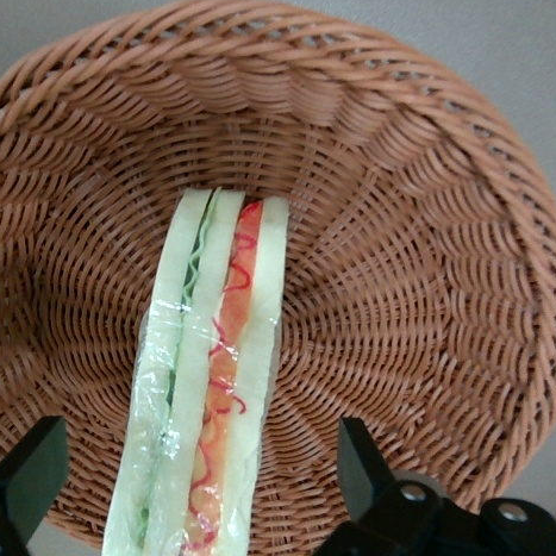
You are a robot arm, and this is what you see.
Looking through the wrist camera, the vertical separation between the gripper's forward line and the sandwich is 0.6 in up.
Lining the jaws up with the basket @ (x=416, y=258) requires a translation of 3.8 in to the right and 2.0 in up.
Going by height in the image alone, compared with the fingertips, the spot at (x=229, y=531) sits lower.
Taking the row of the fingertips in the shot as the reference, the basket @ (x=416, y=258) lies above it.
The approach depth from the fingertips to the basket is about 2.6 in.
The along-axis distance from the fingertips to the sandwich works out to 0.2 in.
